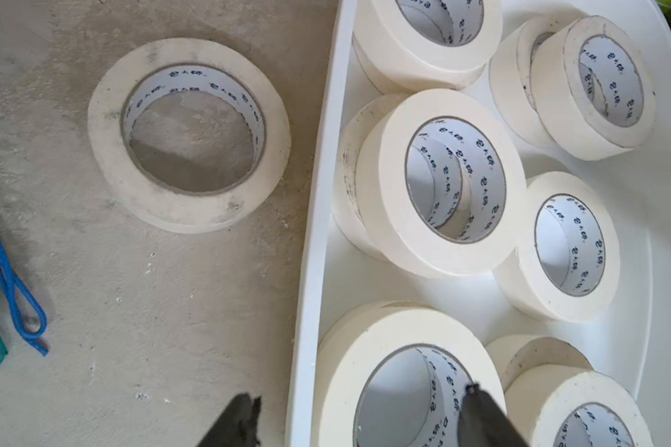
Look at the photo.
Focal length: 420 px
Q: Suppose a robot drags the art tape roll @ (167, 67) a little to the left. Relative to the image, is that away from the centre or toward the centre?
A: away from the centre
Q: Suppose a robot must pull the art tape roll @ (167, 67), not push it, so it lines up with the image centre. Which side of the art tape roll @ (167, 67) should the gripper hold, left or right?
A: right
